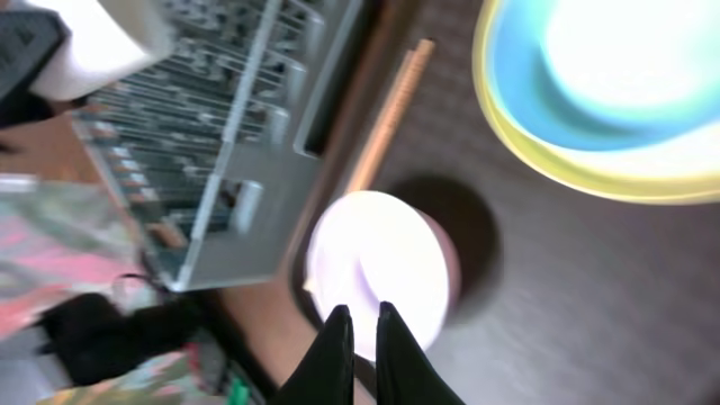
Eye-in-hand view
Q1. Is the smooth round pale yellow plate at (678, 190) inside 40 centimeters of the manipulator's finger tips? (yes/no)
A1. yes

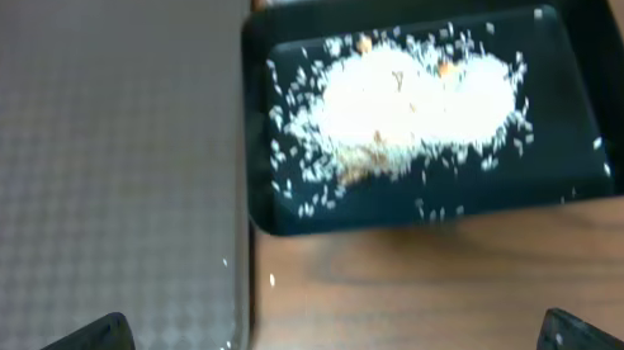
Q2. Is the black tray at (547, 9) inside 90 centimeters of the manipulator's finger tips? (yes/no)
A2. yes

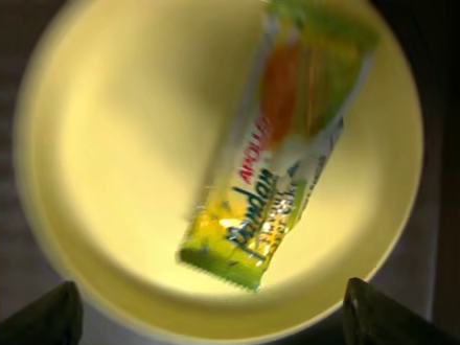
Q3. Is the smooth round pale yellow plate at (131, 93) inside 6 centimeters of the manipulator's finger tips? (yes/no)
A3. no

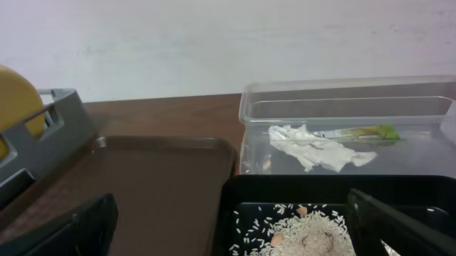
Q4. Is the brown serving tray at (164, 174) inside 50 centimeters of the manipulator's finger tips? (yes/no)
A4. yes

